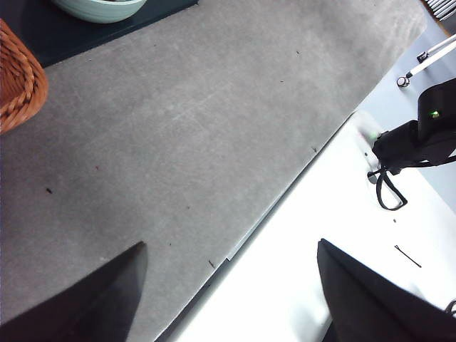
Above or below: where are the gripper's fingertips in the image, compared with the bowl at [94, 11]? Below.
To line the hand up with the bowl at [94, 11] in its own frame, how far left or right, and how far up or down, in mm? 127mm left / 104mm up.
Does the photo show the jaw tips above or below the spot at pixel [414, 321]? Above.
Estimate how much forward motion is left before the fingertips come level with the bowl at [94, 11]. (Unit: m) 0.222m.
